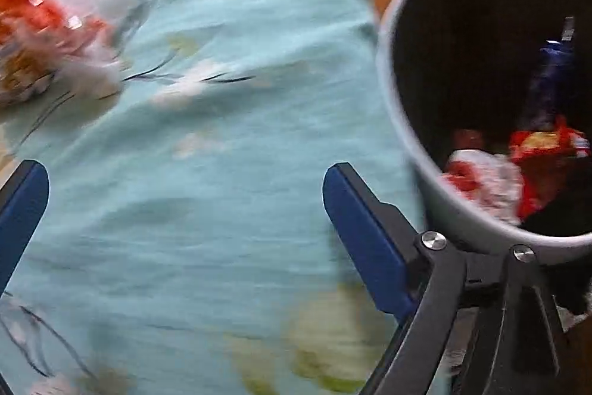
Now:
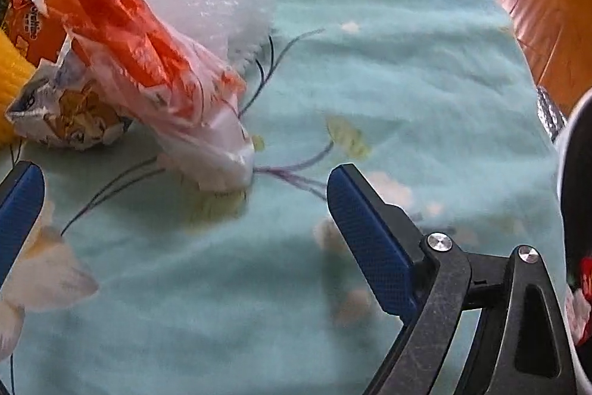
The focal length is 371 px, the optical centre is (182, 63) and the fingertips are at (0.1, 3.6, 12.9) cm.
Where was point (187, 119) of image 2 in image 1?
[68, 47]
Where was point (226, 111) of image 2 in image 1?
[93, 40]
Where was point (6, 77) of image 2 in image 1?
out of view
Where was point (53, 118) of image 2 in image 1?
[2, 79]
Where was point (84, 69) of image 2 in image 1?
[15, 42]
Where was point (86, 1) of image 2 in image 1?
out of view
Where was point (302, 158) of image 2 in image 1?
[155, 64]
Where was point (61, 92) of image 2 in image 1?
[5, 60]
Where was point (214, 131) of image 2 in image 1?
[86, 53]
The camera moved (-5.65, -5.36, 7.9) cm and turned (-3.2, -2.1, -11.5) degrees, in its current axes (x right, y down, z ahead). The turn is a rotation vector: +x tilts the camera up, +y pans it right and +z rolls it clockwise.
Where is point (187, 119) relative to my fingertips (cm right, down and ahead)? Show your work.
Match in image 1: (68, 47)
Lens distortion: small
Corrected for the turn = (68, 47) rotated by (3.2, 2.1, 11.5) degrees = (90, 6)
Disparity in y = 6 − 119 = -113 px
Pixels from centre = 6 − 63 = -57 px
Depth = (focal length × move down − pixels from centre × move ahead) ÷ disparity = (371 × (-5.36) − (-57) × 7.9) ÷ (-113) = (-1988.56 − (-450.3)) ÷ (-113) = -1538.26 ÷ (-113) = 13.6 cm
Right of the camera = (x − centre x) × depth ÷ focal length = (187 − 182) × 13.6 ÷ 371 = 0.2 cm
Down from the camera = (y − centre y) × depth ÷ focal length = (119 − 63) × 13.6 ÷ 371 = 2.1 cm
From the fingertips = (right, down, depth) − fingertips = (0.2, 2.1, 13.6) − (0.1, 3.6, 12.9) = (0.1, -1.5, 0.7) cm
Between the fingers? maybe
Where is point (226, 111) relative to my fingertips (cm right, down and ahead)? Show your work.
Match in image 1: (93, 40)
Lens distortion: small
Corrected for the turn = (93, 40) rotated by (3.2, 2.1, 11.5) degrees = (115, 4)
Disparity in x = 115 − 226 = -111 px
Pixels from centre = 115 − 182 = -67 px
Depth = (focal length × move right − pixels from centre × move ahead) ÷ disparity = (371 × (-5.65) − (-67) × 7.9) ÷ (-111) = (-2096.15 − (-529.3)) ÷ (-111) = -1566.85 ÷ (-111) = 14.1 cm
Right of the camera = (x − centre x) × depth ÷ focal length = (226 − 182) × 14.1 ÷ 371 = 1.7 cm
Down from the camera = (y − centre y) × depth ÷ focal length = (111 − 63) × 14.1 ÷ 371 = 1.8 cm
From the fingertips = (right, down, depth) − fingertips = (1.7, 1.8, 14.1) − (0.1, 3.6, 12.9) = (1.6, -1.8, 1.2) cm
Between the fingers? no
